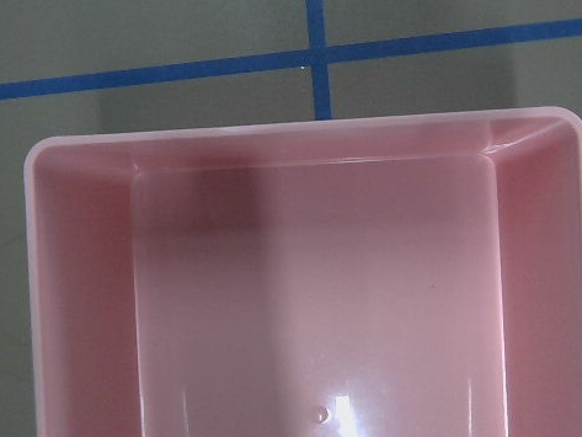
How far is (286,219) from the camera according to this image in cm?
34.8

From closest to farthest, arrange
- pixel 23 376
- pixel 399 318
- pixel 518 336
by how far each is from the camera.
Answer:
pixel 518 336, pixel 399 318, pixel 23 376

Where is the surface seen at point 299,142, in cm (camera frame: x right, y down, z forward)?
(0.4, -3.7, 27.8)

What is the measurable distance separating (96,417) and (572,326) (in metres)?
0.24

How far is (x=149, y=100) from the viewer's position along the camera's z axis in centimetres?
35.6

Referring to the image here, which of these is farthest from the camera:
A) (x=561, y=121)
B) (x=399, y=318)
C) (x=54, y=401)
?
(x=399, y=318)

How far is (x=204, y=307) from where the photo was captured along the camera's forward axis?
35.4 cm

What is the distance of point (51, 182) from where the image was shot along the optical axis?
0.890 ft

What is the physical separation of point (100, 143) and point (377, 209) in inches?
6.50

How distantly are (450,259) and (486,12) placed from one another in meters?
0.15

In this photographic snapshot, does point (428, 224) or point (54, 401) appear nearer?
point (54, 401)

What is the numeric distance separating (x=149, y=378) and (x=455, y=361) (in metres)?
0.19

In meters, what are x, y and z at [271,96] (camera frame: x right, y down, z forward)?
(-0.012, -0.075, 0.349)

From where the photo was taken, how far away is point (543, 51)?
333 millimetres

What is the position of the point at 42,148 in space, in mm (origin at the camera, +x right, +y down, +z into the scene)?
(-112, -32, 257)

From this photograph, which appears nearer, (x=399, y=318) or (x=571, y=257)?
(x=571, y=257)

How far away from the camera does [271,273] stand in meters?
0.35

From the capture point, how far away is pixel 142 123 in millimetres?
357

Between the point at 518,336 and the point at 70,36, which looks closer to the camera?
the point at 518,336

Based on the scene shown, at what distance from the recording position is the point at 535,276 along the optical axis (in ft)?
0.95

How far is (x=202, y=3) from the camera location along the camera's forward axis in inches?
13.80

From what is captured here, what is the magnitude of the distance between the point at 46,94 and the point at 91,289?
139mm

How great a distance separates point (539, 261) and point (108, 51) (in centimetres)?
28.0
